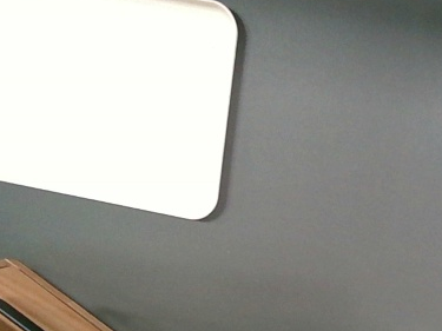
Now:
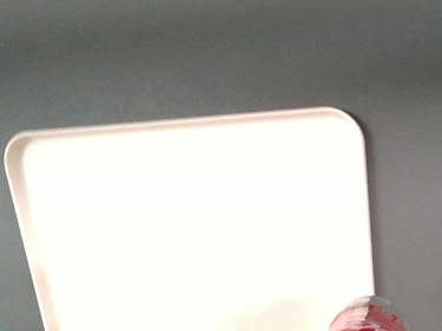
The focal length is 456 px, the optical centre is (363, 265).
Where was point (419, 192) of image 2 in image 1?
[270, 90]
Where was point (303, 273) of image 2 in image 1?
[170, 134]
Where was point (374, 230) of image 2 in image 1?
[231, 111]
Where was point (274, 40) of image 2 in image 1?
out of view
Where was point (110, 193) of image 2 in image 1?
[28, 28]
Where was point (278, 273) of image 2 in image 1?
[150, 129]
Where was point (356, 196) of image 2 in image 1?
[223, 80]
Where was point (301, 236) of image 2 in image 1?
[174, 102]
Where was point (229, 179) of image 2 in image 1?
[127, 42]
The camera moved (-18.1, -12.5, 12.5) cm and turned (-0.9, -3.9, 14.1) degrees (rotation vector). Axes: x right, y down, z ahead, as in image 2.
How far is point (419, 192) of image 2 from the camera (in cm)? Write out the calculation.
In image 1: (270, 90)
Lens distortion: small
Corrected for the turn = (270, 90) rotated by (0.9, 3.9, -14.1) degrees = (261, 108)
Shift in x = 261 - 419 = -158 px
Pixels from centre = 261 - 363 = -102 px
Depth = (focal length * move right - pixels from centre * move ahead) / shift = (456 * (-18.1) - (-102) * 12.5) / (-158) = (-8253.6 - (-1275)) / (-158) = -6978.6 / (-158) = 44.2 cm
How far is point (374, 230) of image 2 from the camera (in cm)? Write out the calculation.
In image 1: (231, 111)
Lens distortion: small
Corrected for the turn = (231, 111) rotated by (0.9, 3.9, -14.1) degrees = (230, 139)
Shift in x = 230 - 374 = -144 px
Pixels from centre = 230 - 363 = -133 px
Depth = (focal length * move right - pixels from centre * move ahead) / shift = (456 * (-18.1) - (-133) * 12.5) / (-144) = (-8253.6 - (-1662.5)) / (-144) = -6591.1 / (-144) = 45.8 cm
